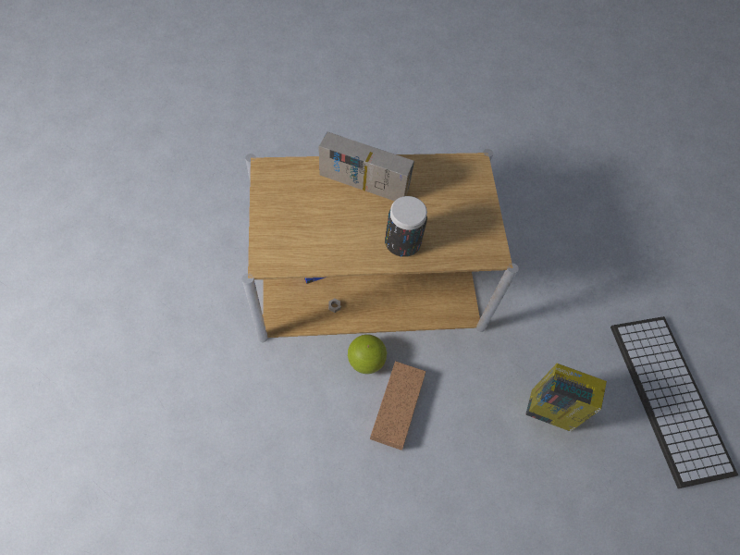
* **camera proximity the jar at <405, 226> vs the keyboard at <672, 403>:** the jar
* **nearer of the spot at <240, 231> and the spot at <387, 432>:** the spot at <387, 432>
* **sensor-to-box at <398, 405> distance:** 4.0 feet
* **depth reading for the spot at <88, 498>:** 3.7 feet
